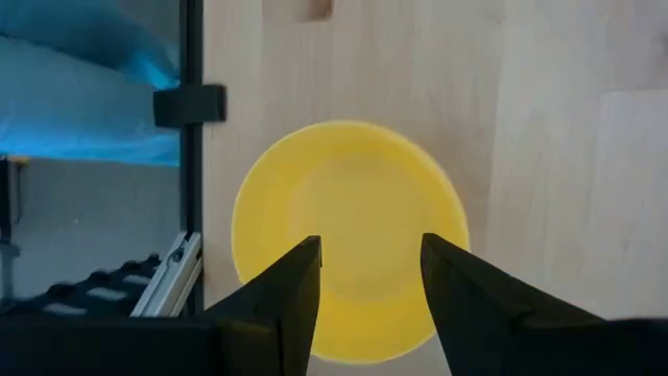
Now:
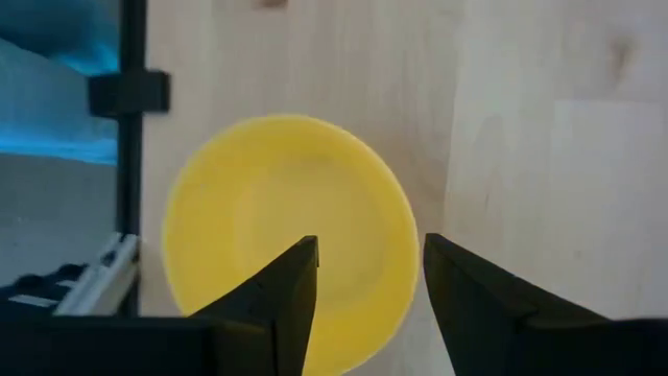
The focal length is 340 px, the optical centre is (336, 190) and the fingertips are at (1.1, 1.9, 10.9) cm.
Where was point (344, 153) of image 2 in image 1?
[392, 152]
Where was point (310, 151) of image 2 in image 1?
[357, 151]
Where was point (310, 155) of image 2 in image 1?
[357, 154]
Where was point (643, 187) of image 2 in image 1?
out of view
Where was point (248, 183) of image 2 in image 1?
[300, 183]
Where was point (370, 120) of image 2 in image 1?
[413, 119]
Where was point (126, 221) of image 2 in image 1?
[191, 221]
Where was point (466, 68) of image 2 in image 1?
[508, 66]
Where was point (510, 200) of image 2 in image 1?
[555, 194]
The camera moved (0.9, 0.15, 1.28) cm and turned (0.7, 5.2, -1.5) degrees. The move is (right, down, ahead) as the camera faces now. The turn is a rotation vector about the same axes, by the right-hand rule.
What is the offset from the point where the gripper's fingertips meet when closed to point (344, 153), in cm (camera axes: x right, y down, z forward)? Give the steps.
Match in image 1: (392, 152)
Lens distortion: small
With the camera's turn undone = (392, 152) rotated by (-0.7, -5.2, 1.5) degrees = (362, 158)
Parallax in x = 362 - 344 = 18 px
Pixels from centre = 362 - 336 = 26 px
Depth = (focal length * move right - pixels from centre * move ahead) / parallax = (340 * 0.9 - 26 * 1.28) / 18 = (306 - 33.28) / 18 = 272.72 / 18 = 15.2 cm
Right of the camera = (x - centre x) * depth / focal length = (344 - 336) * 15.2 / 340 = 0.4 cm
Down from the camera = (y - centre y) * depth / focal length = (153 - 190) * 15.2 / 340 = -1.7 cm
From the fingertips = (right, down, depth) - fingertips = (0.4, -1.7, 15.2) - (1.1, 1.9, 10.9) = (-0.7, -3.6, 4.3) cm
If I closed now, would that point be between the fingertips? no
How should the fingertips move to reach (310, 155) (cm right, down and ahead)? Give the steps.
Match in image 1: (357, 154)
Lens distortion: small
With the camera's turn undone = (357, 154) rotated by (-0.7, -5.2, 1.5) degrees = (327, 158)
Parallax in x = 327 - 310 = 17 px
Pixels from centre = 327 - 336 = -9 px
Depth = (focal length * move right - pixels from centre * move ahead) / parallax = (340 * 0.9 - (-9) * 1.28) / 17 = (306 - (-11.52)) / 17 = 317.52 / 17 = 18.7 cm
Right of the camera = (x - centre x) * depth / focal length = (310 - 336) * 18.7 / 340 = -1.4 cm
Down from the camera = (y - centre y) * depth / focal length = (155 - 190) * 18.7 / 340 = -1.9 cm
From the fingertips = (right, down, depth) - fingertips = (-1.4, -1.9, 18.7) - (1.1, 1.9, 10.9) = (-2.5, -3.8, 7.8) cm
If I closed now, would that point be between the fingertips? no
